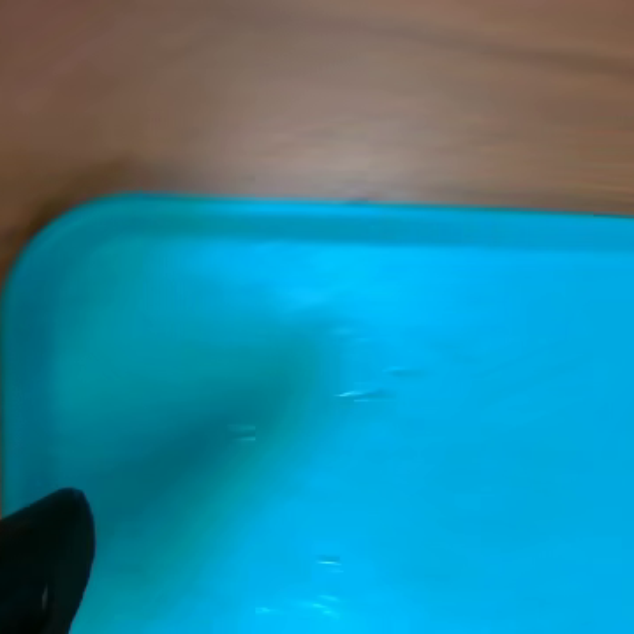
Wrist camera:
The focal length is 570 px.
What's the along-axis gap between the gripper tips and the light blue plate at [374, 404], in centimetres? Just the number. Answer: 14.2
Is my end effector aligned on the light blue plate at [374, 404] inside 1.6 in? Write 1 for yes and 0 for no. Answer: 0
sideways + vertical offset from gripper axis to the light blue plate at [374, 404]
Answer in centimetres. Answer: right: 0.1, then down: 7.5
